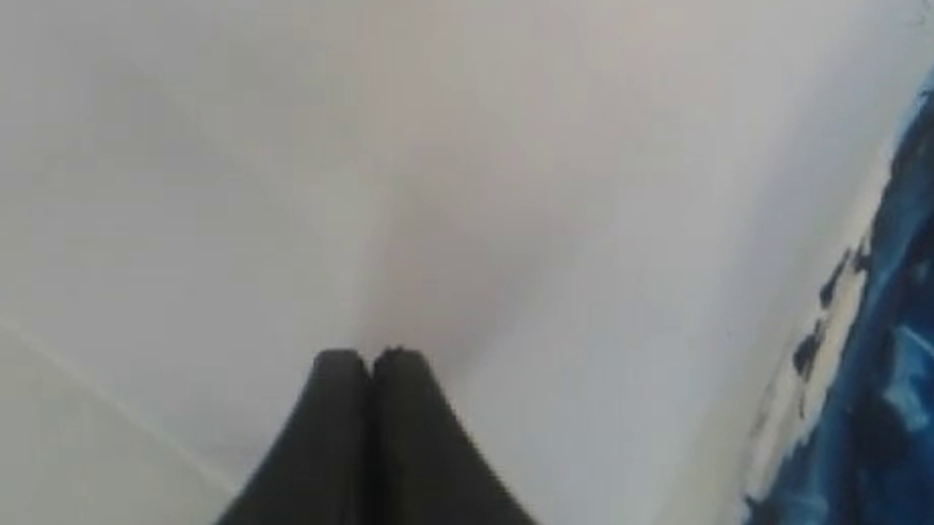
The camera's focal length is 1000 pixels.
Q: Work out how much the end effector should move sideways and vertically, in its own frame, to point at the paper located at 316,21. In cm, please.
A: 0.7 left, 4.1 up
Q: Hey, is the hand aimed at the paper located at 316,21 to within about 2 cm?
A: no
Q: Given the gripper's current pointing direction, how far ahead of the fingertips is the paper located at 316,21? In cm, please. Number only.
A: 3.5
